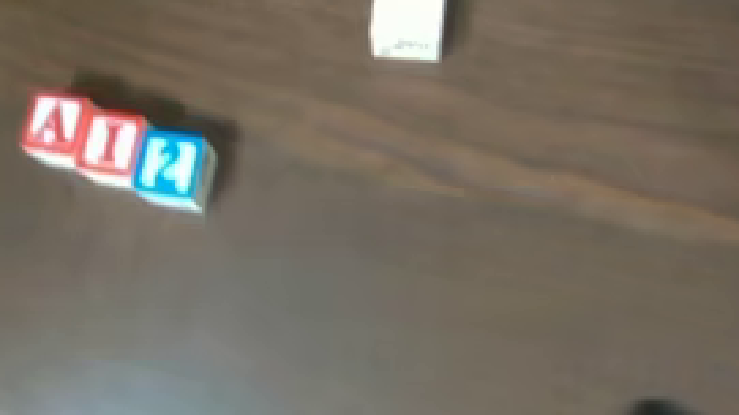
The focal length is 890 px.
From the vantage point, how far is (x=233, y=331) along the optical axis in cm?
40.8

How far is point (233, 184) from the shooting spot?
421 millimetres

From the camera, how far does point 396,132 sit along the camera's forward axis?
0.422 m

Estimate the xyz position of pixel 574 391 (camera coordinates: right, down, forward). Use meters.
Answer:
(0.082, 0.076, 0.397)

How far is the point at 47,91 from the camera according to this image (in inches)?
17.16

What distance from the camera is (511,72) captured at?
0.425m

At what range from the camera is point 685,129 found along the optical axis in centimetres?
41.6

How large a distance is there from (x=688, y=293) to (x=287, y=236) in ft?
0.557

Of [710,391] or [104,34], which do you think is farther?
[104,34]

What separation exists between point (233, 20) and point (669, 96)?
0.203 metres

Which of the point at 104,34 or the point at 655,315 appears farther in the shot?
the point at 104,34

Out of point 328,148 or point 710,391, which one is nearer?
point 710,391

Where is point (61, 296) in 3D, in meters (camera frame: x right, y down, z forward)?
(-0.149, 0.044, 0.415)

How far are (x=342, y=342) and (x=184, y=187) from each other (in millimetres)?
99

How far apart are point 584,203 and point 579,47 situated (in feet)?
0.237

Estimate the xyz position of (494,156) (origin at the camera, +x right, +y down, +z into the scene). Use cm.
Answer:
(5.4, -2.3, 41.8)

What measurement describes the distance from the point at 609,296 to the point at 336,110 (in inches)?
5.65

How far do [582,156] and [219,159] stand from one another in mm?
164

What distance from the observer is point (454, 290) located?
0.407 m

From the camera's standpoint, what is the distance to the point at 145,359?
1.335 feet

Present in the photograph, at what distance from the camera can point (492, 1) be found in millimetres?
432
